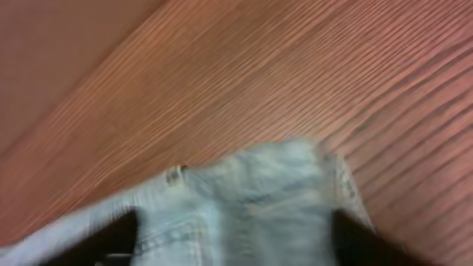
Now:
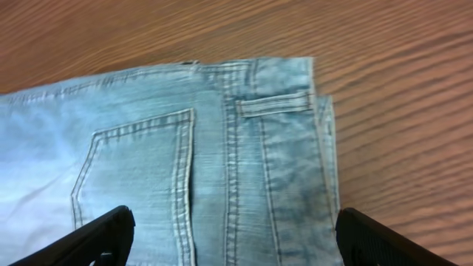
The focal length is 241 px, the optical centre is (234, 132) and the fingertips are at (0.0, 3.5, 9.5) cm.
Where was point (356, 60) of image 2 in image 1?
[354, 102]
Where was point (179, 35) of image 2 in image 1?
[171, 126]
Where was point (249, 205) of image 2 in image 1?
out of view
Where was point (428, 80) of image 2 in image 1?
[442, 104]
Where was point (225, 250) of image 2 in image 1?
out of view
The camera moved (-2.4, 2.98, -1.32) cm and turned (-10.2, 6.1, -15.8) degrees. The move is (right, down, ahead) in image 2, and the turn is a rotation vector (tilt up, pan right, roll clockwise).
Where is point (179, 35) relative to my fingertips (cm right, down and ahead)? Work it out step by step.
In image 1: (171, 126)
Lens distortion: small
With the camera's turn undone = (171, 126) rotated by (10.2, -6.1, 15.8) degrees = (151, 60)
Shift in x = 151 - 179 = -28 px
Pixels from centre = 151 - 234 = -83 px
Depth = (focal length * move right - pixels from centre * move ahead) / shift = (241 * (-2.4) - (-83) * (-1.32)) / (-28) = (-578.4 - 109.56) / (-28) = -687.96 / (-28) = 24.6 cm
Right of the camera = (x - centre x) * depth / focal length = (179 - 234) * 24.6 / 241 = -5.6 cm
Down from the camera = (y - centre y) * depth / focal length = (35 - 132) * 24.6 / 241 = -9.9 cm
Offset = (right, down, depth) - fingertips = (-5.6, -9.9, 24.6) - (0.0, 3.5, 9.5) = (-5.6, -13.4, 15.1) cm
Is that point where the fingertips would close? no
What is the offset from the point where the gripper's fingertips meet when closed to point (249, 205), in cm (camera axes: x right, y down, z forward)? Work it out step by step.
In image 1: out of view, so can't triangulate
Depth by eye ≈ 17.2 cm
Right of the camera = (x - centre x) * depth / focal length = (249 - 234) * 17.2 / 241 = 1.1 cm
Down from the camera = (y - centre y) * depth / focal length = (205 - 132) * 17.2 / 241 = 5.2 cm
Offset = (right, down, depth) - fingertips = (1.1, 5.2, 17.2) - (0.0, 3.5, 9.5) = (1.1, 1.7, 7.7) cm
Is that point where the fingertips would close? no
